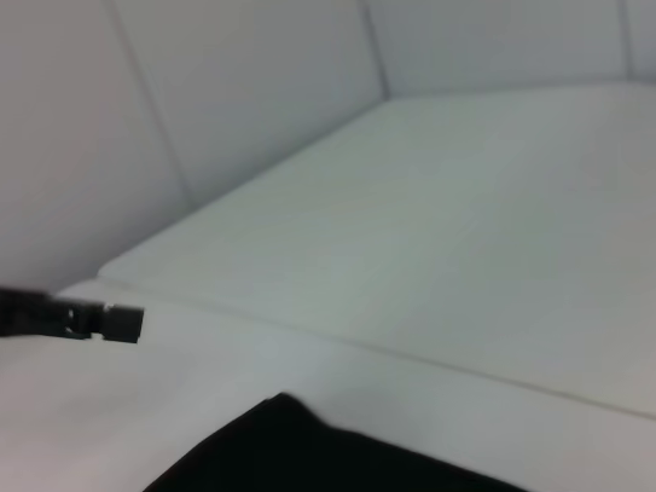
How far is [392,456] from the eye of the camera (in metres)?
0.423

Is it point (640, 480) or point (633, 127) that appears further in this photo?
point (633, 127)

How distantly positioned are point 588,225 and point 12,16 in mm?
647

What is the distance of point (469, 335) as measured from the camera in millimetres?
516

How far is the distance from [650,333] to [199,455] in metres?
0.295

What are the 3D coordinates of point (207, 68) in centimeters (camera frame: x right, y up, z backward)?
(-16.2, 23.8, -98.4)

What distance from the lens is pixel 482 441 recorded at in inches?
16.43

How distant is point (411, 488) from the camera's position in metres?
0.395

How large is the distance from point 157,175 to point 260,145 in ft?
0.544

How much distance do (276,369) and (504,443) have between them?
19.5cm

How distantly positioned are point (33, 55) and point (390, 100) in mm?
558

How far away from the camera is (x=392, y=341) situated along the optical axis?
0.538 metres

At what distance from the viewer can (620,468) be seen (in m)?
0.373

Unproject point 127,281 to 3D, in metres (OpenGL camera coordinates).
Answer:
(-0.217, -0.038, -0.800)

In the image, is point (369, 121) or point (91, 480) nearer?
point (91, 480)

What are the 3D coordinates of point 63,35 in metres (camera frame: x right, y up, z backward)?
(-0.306, 0.244, -0.858)

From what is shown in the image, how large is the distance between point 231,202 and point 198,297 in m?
0.263

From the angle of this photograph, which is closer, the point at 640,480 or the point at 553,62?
the point at 640,480

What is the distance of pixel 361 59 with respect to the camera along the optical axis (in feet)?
3.761

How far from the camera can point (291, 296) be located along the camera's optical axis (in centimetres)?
65.0

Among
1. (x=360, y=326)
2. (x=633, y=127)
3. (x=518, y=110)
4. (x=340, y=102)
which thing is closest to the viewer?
(x=360, y=326)

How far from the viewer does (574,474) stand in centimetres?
37.7

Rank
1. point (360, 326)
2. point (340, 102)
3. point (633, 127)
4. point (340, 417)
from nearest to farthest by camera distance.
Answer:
point (340, 417)
point (360, 326)
point (633, 127)
point (340, 102)
